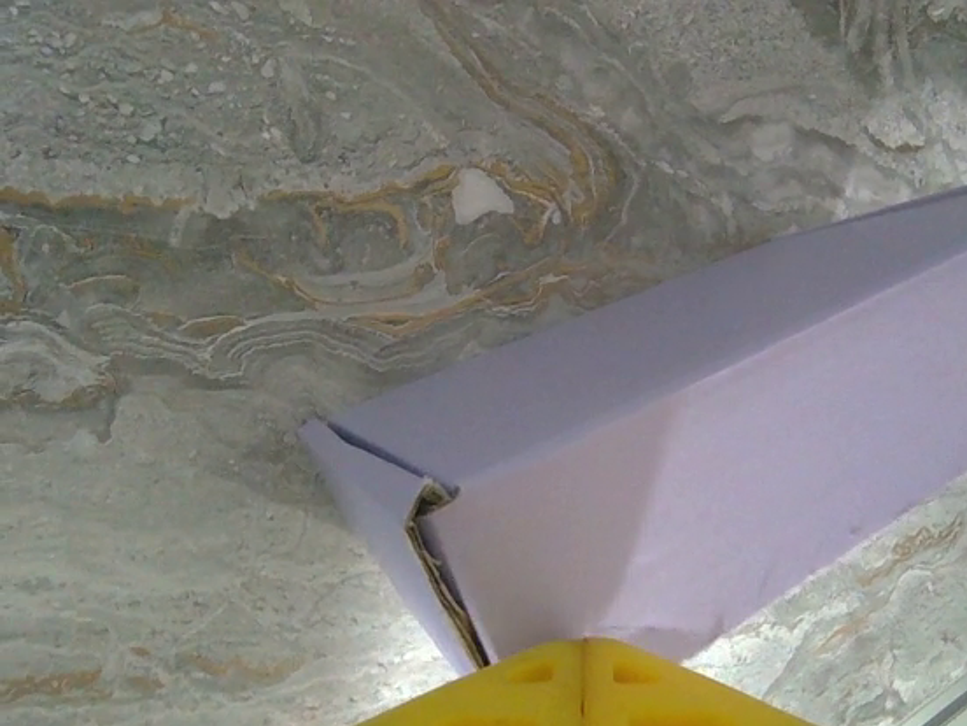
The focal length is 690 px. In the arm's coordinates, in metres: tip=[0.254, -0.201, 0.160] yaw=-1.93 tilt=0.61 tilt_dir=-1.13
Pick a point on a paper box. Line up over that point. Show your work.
Paper box: at (636, 472)
Where the gripper would land: (382, 520)
Offset right in the picture ~ 0.015 m
Offset up in the picture ~ 0.027 m
Picture right, in the arm's axes = (cos(yaw), sin(yaw)) = (cos(-1.93), sin(-1.93)) = (-0.352, -0.936)
Picture up, in the arm's axes = (-sin(yaw), cos(yaw)) = (0.936, -0.352)
Move = offset right * picture right + offset up * picture up = 0.015 * (-0.352, -0.936) + 0.027 * (0.936, -0.352) = (0.020, -0.024) m
Target = tip + move = (0.254, -0.201) + (0.020, -0.024) = (0.274, -0.225) m
Distance to move = sqrt(0.020**2 + (-0.024)**2) = 0.031 m
Lined up before the move (within 0.02 m)? 0.031 >= 0.02, so no
